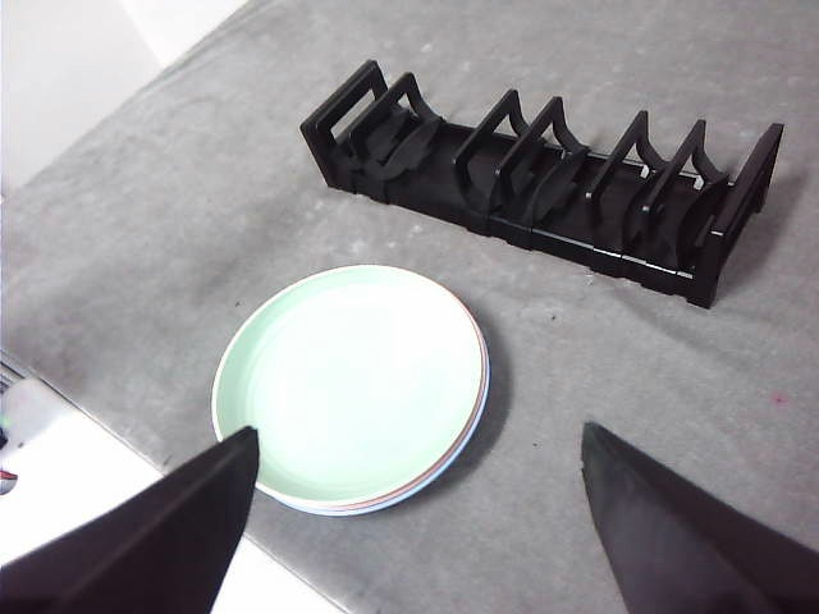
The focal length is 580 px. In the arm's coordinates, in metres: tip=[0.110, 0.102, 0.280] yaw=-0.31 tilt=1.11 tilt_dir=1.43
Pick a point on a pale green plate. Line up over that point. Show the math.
Pale green plate: at (356, 371)
Where the gripper would land: below the image
Offset right in the image ≈ -0.135 m
Offset up in the image ≈ 0.206 m
Image right, in the arm's axes = (cos(yaw), sin(yaw)) = (cos(-0.31), sin(-0.31)) = (0.952, -0.305)
Image up, in the arm's axes = (-sin(yaw), cos(yaw)) = (0.305, 0.952)
Move = offset right × image right + offset up × image up = -0.135 × (0.952, -0.305) + 0.206 × (0.305, 0.952) = (-0.066, 0.237) m
New position = tip + move = (0.110, 0.102) + (-0.066, 0.237) = (0.044, 0.339) m
Distance to move = √((-0.066)² + 0.237²) = 0.246 m
Lined up before the move (within 0.02 m)? 0.246 ≥ 0.02, so no
